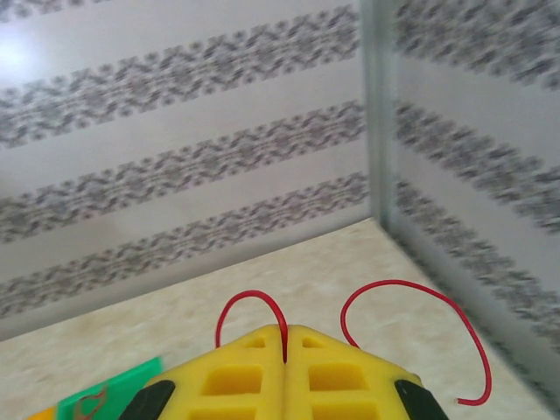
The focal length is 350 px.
Q: how far away is pixel [136, 165] from the camera in this shot
Answer in a sentence.
A: I'd estimate 0.517 meters.
Q: Check if pixel [538, 148] is closer to camera than pixel [460, 52].
A: yep
Q: Is pixel [209, 121] or is pixel [56, 20] the farther one from the camera? Tell me briefly.
A: Pixel [209, 121], I'd say.
Q: Distance of pixel [256, 105] from the lens? Tell me briefly.
A: Roughly 0.518 meters from the viewpoint.
Q: Measure pixel [142, 167] to pixel [136, 165], straight line. Tell me briefly.
A: Close to 0.008 meters.
Q: Any idea how far pixel [256, 105] is from pixel [460, 52]? Tell me briefly.
A: Roughly 0.275 meters.
Q: How far is pixel [142, 167] from me, looking through this camera? Tell me briefly.
A: Depth: 0.521 meters.
